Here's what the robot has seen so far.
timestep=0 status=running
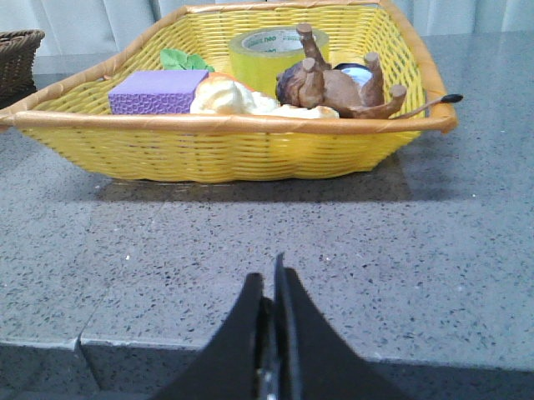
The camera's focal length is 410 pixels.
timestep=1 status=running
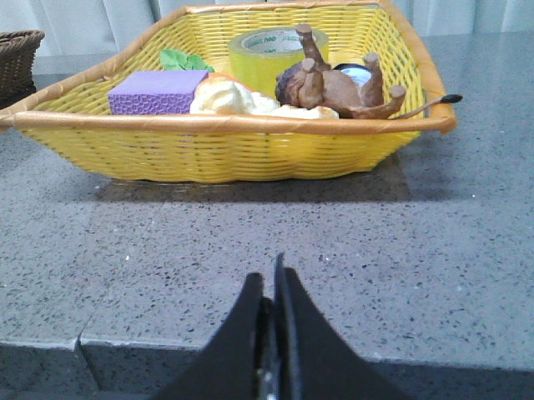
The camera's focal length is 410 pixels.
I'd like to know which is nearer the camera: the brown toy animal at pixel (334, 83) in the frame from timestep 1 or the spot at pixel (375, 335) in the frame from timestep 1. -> spot at pixel (375, 335) in the frame from timestep 1
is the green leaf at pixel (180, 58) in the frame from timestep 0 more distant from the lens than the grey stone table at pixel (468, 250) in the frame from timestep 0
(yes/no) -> yes
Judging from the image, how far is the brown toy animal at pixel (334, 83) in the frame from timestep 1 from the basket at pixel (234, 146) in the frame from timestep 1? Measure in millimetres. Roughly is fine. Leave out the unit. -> 84
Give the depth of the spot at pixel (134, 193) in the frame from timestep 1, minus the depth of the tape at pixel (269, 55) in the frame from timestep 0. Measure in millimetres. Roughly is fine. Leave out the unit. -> -110
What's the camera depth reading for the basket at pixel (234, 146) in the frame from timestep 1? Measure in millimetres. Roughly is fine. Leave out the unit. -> 255
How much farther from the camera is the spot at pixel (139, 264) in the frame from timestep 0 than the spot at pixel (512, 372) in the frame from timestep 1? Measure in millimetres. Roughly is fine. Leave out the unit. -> 71
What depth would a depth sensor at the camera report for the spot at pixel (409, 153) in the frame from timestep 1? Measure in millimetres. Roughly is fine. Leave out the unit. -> 332
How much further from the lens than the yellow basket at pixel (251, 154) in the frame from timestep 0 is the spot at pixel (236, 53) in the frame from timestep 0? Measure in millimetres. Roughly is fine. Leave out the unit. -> 173
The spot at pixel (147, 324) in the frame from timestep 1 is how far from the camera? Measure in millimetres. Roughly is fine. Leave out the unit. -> 200
